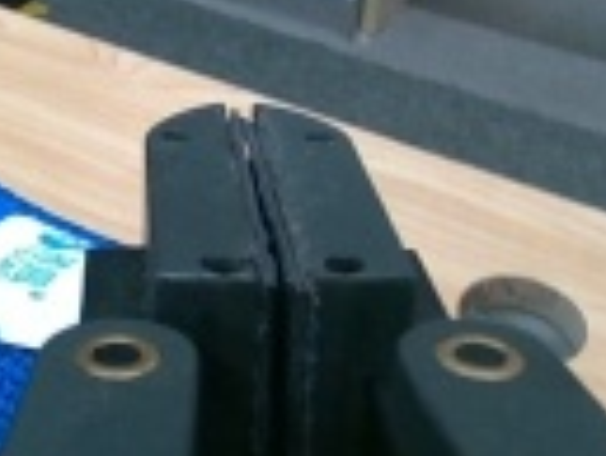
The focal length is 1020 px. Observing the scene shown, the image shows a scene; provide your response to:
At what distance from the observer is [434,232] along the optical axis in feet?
1.540

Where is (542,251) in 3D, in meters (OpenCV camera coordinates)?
(0.101, 0.009, 0.464)

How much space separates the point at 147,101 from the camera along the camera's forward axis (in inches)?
20.94

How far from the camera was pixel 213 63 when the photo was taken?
5.372ft

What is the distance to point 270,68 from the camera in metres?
1.638

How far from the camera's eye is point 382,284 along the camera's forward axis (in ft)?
0.252

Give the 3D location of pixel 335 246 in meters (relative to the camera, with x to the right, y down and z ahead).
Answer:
(0.002, 0.001, 0.079)

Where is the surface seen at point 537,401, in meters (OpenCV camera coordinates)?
(0.014, 0.011, 0.068)

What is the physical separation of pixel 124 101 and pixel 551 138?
109.5cm

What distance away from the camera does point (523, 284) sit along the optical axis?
448mm

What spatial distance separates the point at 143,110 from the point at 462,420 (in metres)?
0.476

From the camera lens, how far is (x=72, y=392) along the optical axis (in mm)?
65

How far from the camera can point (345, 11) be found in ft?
5.598

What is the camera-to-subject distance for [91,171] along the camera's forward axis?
48.6 cm
